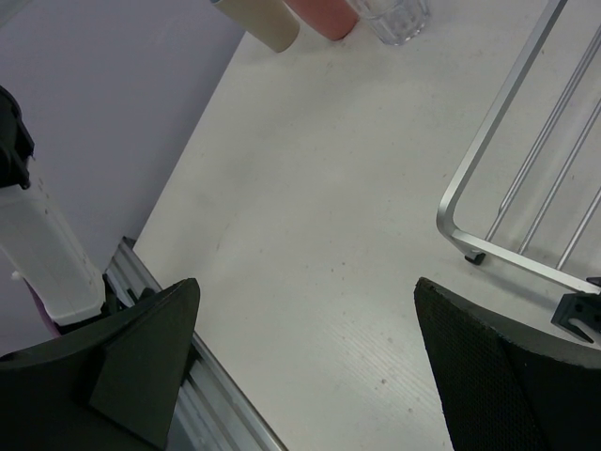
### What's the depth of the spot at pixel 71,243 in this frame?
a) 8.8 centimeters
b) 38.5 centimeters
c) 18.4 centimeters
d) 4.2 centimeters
b

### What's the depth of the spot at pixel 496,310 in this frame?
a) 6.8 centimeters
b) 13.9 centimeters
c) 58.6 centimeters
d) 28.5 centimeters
d

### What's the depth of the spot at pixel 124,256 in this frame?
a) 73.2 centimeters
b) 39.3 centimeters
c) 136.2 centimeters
a

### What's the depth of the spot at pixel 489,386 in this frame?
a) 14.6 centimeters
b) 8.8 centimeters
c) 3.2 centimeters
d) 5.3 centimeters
b

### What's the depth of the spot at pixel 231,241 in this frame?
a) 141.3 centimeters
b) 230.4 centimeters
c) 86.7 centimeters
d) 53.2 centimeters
d

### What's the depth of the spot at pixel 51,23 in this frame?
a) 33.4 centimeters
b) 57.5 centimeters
b

